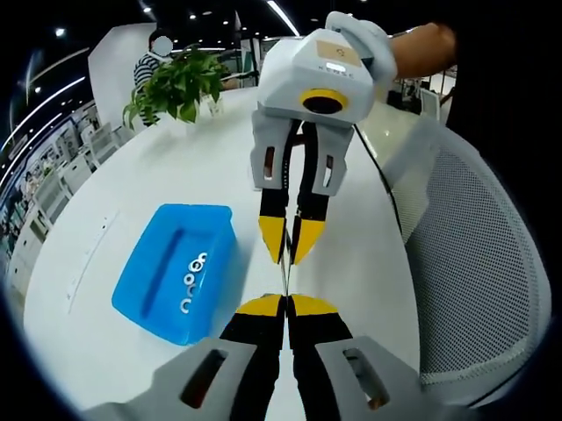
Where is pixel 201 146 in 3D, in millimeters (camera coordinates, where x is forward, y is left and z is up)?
(489, 249, 197)

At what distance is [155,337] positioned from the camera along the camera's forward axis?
145 millimetres

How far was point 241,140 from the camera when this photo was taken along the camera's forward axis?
48.3cm

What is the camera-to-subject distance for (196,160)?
1.392 feet

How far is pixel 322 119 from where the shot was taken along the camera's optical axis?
128 millimetres

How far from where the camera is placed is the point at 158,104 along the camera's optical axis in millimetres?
400

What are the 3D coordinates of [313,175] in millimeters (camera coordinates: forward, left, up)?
(149, -23, 30)

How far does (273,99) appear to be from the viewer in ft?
0.323

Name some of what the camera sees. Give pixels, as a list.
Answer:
- grey mesh chair (475, 263)

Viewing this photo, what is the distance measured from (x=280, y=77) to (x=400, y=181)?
324 mm

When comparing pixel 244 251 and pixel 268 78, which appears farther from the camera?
pixel 244 251

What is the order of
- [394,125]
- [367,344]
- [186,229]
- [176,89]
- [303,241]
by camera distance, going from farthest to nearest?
[394,125] → [176,89] → [186,229] → [303,241] → [367,344]

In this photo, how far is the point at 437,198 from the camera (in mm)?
212

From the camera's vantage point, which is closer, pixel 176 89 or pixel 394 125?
pixel 176 89

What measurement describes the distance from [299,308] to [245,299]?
0.404 ft

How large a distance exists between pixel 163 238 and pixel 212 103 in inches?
24.71

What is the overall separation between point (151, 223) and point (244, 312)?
208 millimetres

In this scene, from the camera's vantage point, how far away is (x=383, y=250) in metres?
0.223
